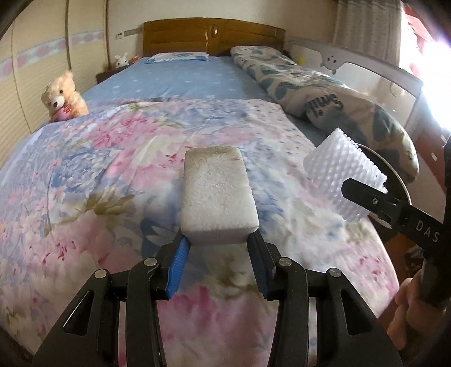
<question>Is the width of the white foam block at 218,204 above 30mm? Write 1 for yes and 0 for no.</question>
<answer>1</answer>
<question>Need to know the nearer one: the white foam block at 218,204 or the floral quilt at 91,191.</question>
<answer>The white foam block</answer>
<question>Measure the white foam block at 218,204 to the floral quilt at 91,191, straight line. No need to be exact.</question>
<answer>Approximately 18cm</answer>
